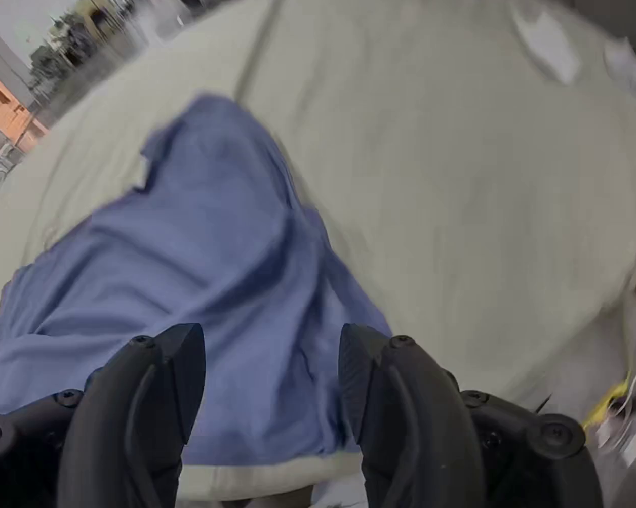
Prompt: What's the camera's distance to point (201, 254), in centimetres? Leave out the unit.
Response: 26.8

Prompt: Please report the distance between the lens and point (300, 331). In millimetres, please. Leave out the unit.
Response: 211

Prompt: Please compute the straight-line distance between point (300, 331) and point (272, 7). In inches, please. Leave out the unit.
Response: 32.6

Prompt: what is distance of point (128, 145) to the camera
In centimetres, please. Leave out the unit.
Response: 45.4

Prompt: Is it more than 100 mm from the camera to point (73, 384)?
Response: yes

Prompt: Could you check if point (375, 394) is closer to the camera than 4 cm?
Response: no

